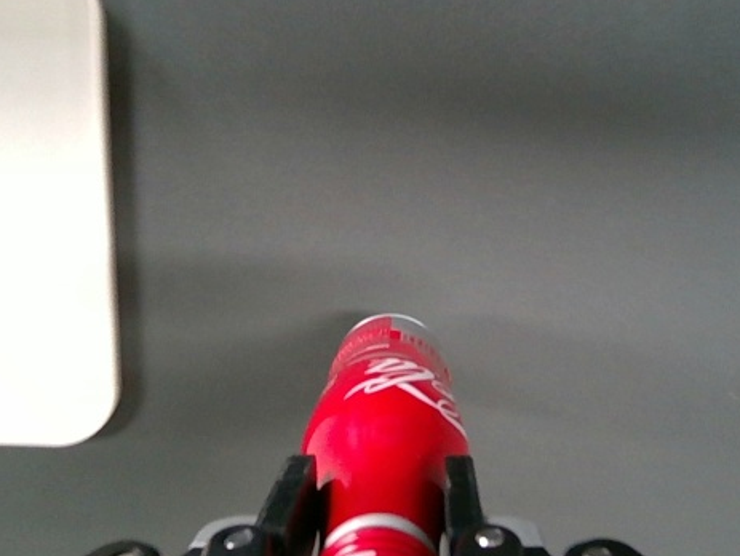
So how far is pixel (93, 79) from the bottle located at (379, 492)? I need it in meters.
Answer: roughly 0.256 meters
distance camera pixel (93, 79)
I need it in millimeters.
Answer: roughly 301 millimeters
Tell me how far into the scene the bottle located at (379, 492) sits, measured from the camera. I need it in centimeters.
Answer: roughly 13.4 centimeters
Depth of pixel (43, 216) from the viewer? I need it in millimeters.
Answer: roughly 310 millimeters
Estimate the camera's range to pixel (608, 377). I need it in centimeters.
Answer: roughly 31.2 centimeters
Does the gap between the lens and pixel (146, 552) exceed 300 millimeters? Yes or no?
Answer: no
